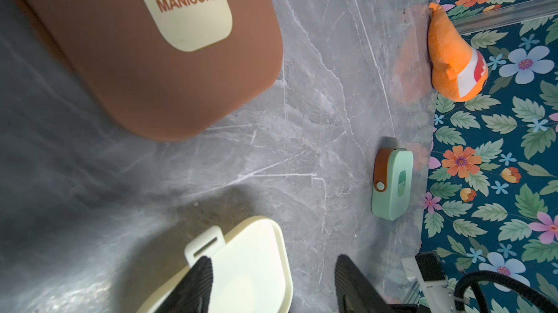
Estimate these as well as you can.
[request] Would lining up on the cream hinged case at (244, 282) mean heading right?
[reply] nope
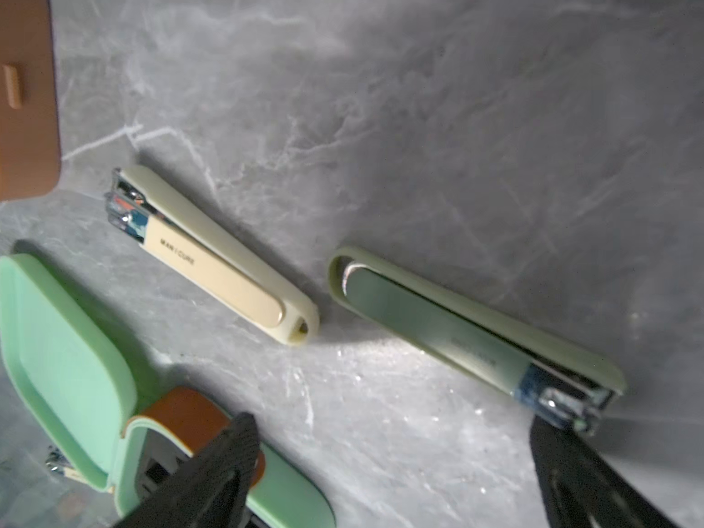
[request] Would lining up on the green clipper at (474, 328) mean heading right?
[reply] yep
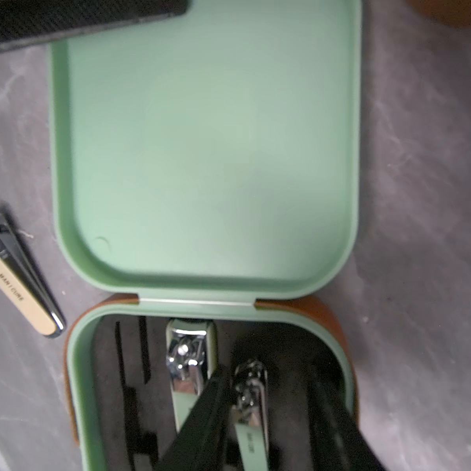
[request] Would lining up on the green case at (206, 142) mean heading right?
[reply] nope
